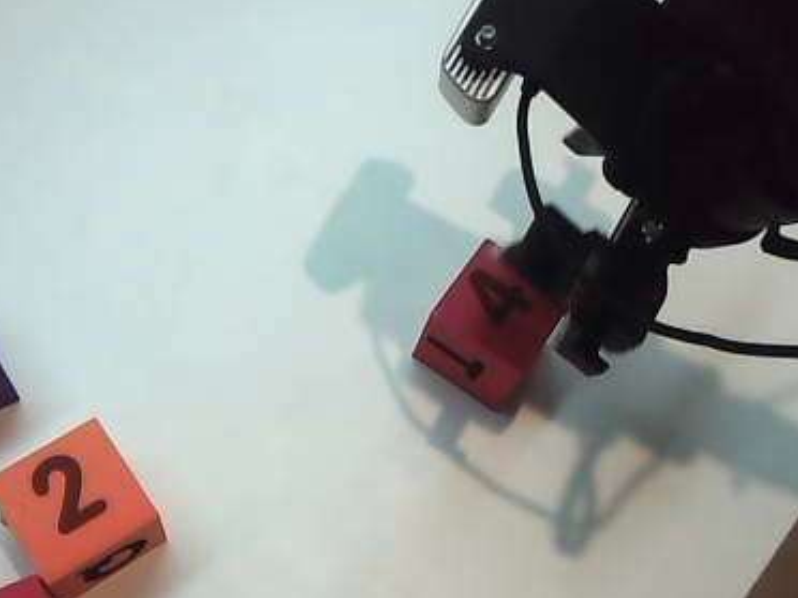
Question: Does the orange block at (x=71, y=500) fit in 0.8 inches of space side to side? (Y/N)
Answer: N

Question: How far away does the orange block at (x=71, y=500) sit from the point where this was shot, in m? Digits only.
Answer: 0.391

